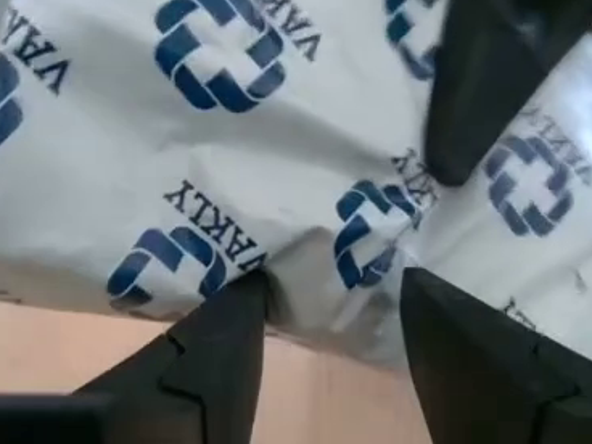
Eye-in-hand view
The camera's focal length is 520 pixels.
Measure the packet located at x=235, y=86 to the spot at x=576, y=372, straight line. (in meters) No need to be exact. 0.07
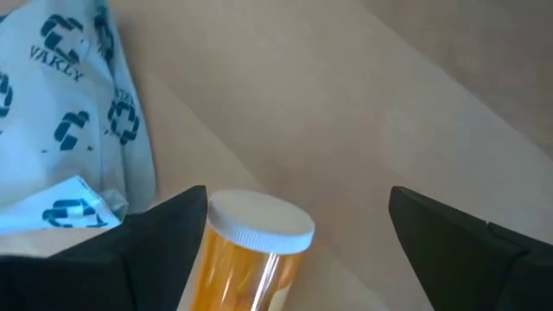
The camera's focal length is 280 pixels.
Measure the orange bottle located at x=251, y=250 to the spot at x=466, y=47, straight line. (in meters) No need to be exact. 0.12
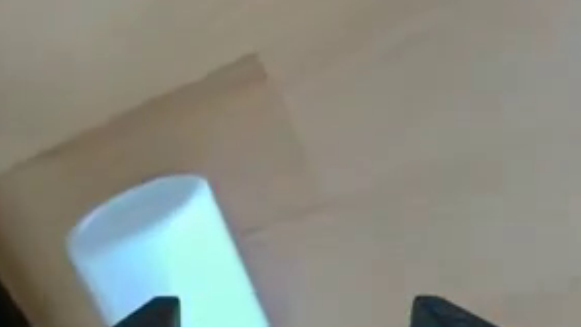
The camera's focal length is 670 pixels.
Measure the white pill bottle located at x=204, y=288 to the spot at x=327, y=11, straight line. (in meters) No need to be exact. 0.07
